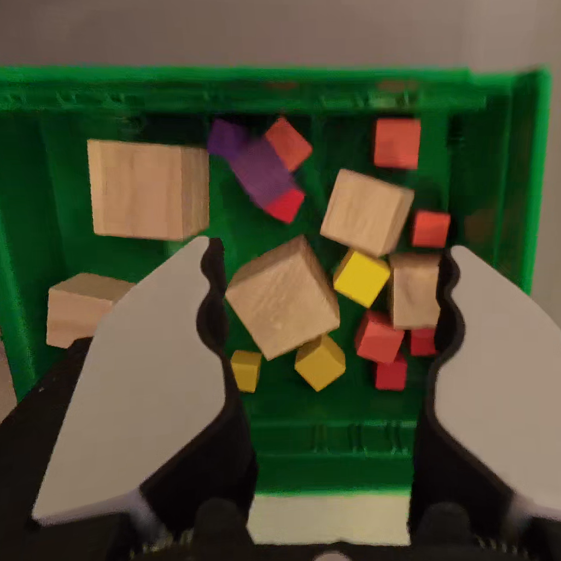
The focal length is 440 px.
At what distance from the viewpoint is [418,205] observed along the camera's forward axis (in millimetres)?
280

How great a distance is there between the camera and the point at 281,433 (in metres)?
0.277

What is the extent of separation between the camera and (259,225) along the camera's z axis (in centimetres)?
29.8

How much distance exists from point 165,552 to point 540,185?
188mm

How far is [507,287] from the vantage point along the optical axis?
10.0 centimetres

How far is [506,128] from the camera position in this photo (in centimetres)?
19.5

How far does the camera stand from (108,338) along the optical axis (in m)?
0.093

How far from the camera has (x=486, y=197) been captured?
222 mm

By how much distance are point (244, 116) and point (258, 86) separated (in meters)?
0.087

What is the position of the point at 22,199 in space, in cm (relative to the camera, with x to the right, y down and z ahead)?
(-15.2, -4.9, 28.5)

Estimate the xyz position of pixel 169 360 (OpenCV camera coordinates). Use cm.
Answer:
(-2.0, 1.5, 8.6)

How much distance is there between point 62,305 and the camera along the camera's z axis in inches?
11.47

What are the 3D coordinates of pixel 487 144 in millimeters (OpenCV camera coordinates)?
(109, -71, 217)

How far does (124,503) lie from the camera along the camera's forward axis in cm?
6.4
